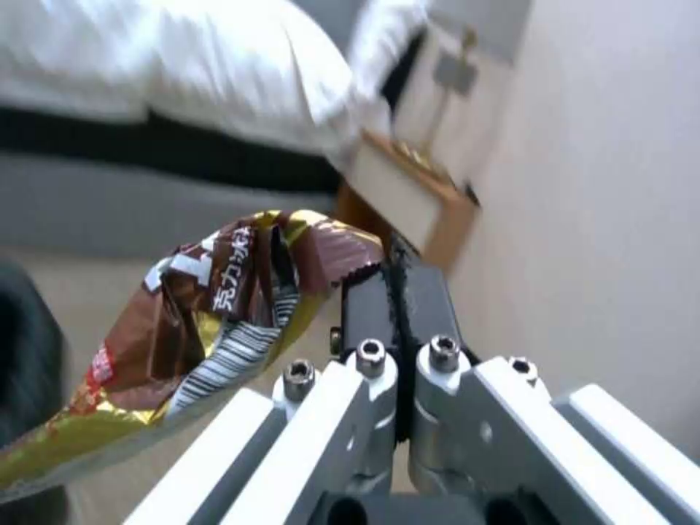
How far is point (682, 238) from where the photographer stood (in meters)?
1.025

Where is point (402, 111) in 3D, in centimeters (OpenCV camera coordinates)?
(22.6, -49.9, 155.0)

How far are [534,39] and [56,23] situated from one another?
4.424ft

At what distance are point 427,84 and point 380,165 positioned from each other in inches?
16.98

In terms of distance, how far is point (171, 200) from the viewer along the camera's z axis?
922 millimetres

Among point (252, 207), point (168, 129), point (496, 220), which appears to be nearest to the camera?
point (168, 129)

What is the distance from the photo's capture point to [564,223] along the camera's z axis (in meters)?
1.208

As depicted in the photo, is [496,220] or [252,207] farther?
[496,220]

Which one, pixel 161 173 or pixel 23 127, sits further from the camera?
pixel 161 173

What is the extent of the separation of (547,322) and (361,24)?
3.432 ft

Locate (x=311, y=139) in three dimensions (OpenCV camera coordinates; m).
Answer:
(-0.127, -0.300, 1.149)

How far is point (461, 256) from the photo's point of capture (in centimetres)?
142.6

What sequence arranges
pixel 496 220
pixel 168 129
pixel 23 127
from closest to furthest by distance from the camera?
1. pixel 23 127
2. pixel 168 129
3. pixel 496 220

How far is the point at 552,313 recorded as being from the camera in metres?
1.233

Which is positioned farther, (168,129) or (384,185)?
(384,185)

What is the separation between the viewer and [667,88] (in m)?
1.037

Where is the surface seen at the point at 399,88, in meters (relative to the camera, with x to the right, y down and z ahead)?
(0.207, -0.563, 1.523)

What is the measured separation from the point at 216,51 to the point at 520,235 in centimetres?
108.6

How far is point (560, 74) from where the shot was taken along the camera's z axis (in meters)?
1.201

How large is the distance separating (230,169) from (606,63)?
1198mm

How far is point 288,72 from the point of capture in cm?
99.7

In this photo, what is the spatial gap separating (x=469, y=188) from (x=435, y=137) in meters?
0.241

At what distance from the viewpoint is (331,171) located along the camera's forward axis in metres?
1.356
